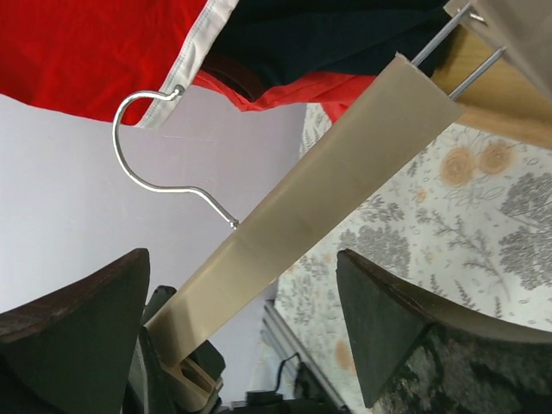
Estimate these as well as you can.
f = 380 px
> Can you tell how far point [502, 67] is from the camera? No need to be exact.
About 0.34 m
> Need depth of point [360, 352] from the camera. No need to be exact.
About 0.12 m
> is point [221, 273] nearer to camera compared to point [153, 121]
Yes
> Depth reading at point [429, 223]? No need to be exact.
About 0.41 m
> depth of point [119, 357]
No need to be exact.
About 0.11 m
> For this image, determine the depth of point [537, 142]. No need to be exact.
About 0.26 m
